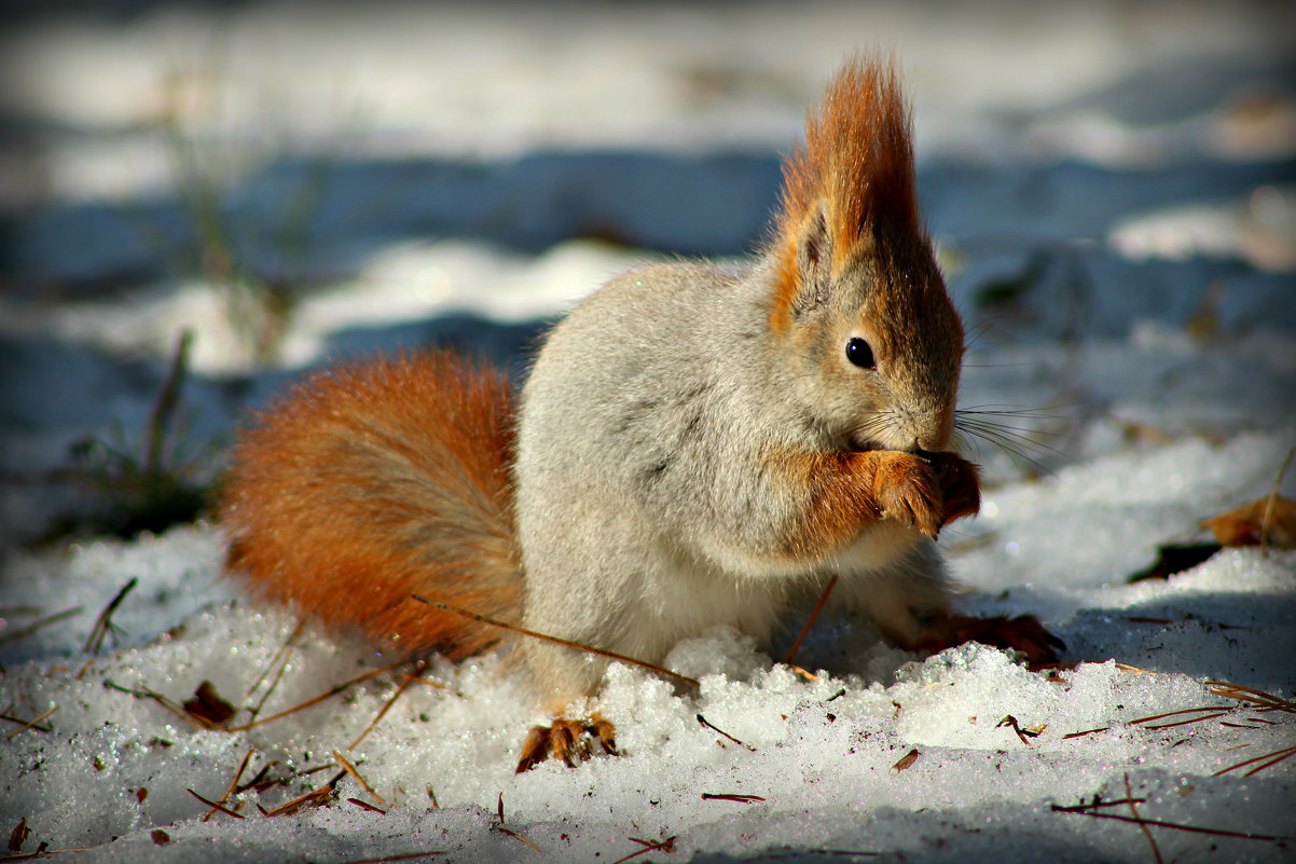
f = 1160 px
**Is the spot at 138,469 further back in the scene than the spot at 622,573? (Y/N)**
Y.

**depth from camera for the pine needle at 560,641**
The camera is 0.282 m from the pine needle at 560,641.

**camera to the squirrel at 652,453 distance pls**
The depth is 0.273 m.

**The spot at 623,622 — depth?**
0.279 m.

**Say the depth of the spot at 294,444.**
The camera is 0.308 m from the spot at 294,444.

